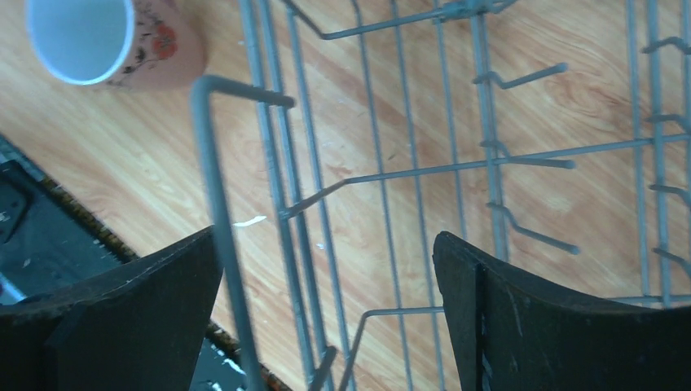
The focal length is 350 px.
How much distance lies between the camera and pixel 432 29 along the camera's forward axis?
0.904ft

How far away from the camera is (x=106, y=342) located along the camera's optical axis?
0.076 metres

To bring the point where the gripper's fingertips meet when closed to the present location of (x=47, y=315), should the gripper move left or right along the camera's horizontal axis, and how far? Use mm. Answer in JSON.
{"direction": "left", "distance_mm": 46}

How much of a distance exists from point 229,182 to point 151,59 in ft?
0.408

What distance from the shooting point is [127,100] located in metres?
0.339

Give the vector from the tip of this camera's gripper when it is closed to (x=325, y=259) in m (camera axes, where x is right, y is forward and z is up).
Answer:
(-0.009, 0.171, -0.042)

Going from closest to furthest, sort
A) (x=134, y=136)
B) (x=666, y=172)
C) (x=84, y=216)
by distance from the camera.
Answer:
(x=666, y=172)
(x=134, y=136)
(x=84, y=216)

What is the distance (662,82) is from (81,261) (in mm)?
549

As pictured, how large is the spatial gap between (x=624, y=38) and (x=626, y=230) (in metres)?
0.142

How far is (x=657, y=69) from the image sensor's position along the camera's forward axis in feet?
0.812

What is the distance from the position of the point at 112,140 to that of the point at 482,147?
351 mm

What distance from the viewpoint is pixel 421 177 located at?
0.293m

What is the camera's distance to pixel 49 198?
1.234ft

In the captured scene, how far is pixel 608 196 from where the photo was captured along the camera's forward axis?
0.266 m

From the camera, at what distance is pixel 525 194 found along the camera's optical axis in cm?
27.8

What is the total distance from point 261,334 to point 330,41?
0.923ft

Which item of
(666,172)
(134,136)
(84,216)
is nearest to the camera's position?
(666,172)

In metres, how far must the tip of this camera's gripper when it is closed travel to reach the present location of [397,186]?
0.160

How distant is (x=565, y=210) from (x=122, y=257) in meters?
0.430

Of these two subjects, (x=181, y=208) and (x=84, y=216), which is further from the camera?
(x=84, y=216)

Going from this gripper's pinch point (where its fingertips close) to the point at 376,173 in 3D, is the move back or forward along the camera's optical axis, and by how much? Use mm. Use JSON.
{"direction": "forward", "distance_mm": 151}

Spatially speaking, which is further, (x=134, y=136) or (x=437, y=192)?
(x=134, y=136)

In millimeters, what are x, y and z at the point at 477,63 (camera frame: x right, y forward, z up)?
(106, 272, 102)

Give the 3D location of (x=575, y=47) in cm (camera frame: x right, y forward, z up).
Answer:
(17.3, 25.7, 10.8)

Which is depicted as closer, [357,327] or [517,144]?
[517,144]

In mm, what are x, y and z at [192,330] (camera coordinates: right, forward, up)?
(-51, 118, -47)

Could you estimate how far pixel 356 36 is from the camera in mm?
288
